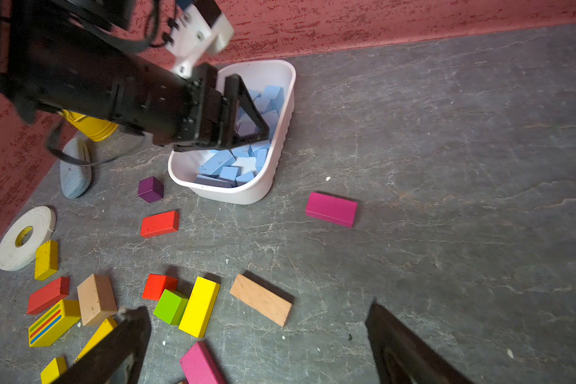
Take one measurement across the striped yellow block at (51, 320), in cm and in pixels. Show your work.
Real size ≈ 3.9 cm
Endpoints: (44, 313), (63, 334)
Size in pixels = √((63 − 44)² + (334 − 313)²) = 28 px
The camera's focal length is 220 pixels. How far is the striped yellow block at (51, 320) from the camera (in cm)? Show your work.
Distance from the camera = focal length × real size ÷ size in pixels = 220 × 3.9 ÷ 28 = 30.6 cm
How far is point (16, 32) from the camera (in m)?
0.128
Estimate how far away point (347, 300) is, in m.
0.251
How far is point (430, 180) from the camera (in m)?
0.284
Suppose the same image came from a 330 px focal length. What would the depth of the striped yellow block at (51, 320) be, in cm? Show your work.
Distance from the camera = focal length × real size ÷ size in pixels = 330 × 3.9 ÷ 28 = 46.0 cm
